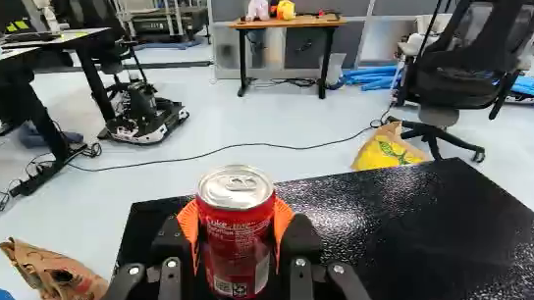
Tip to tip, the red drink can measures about 11.1 centimeters.
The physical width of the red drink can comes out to 4.4 centimeters.
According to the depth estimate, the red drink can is 16.5 centimeters from the camera.
